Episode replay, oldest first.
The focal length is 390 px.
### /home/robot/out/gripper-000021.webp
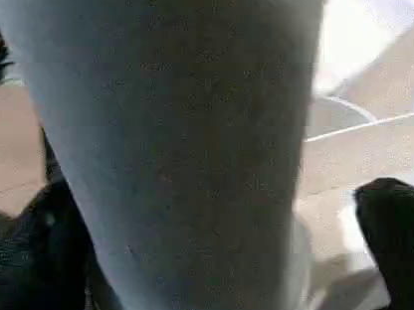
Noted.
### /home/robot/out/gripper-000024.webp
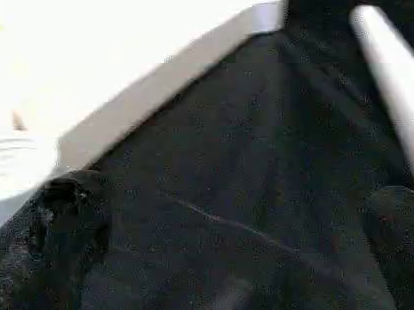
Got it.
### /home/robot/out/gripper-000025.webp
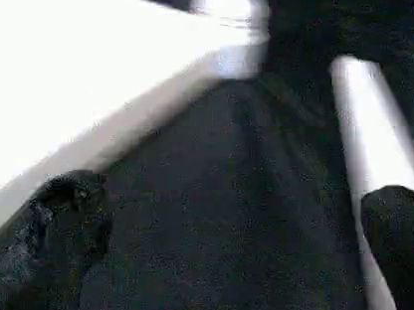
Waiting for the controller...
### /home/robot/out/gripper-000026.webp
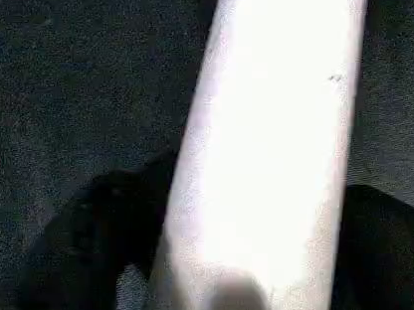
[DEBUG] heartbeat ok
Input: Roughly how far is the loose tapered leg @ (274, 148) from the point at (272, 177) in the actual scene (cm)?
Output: around 0.5 centimeters
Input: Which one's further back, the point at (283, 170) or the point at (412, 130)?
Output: the point at (412, 130)
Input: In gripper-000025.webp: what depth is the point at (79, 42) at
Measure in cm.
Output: around 38.2 centimeters
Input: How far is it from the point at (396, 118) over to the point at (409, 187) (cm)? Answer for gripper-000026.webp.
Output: around 2.0 centimeters
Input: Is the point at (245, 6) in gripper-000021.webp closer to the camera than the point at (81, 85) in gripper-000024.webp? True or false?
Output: true
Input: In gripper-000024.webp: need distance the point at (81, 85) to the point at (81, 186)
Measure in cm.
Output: around 28.2 centimeters
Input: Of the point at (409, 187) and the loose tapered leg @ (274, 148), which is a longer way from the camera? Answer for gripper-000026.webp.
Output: the point at (409, 187)
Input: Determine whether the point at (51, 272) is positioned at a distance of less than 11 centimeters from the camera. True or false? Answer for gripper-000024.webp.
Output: true
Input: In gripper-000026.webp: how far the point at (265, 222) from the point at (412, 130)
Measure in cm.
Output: around 6.9 centimeters
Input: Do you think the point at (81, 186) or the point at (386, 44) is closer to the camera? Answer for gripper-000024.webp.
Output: the point at (81, 186)
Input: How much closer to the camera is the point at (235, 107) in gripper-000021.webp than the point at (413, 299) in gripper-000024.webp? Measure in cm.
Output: 2.1 centimeters
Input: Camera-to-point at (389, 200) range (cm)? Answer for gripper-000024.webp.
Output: around 9.1 centimeters
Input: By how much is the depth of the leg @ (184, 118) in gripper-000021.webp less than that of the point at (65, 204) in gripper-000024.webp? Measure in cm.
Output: 2.4 centimeters
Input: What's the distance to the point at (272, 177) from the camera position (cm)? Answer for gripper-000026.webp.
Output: around 7.0 centimeters
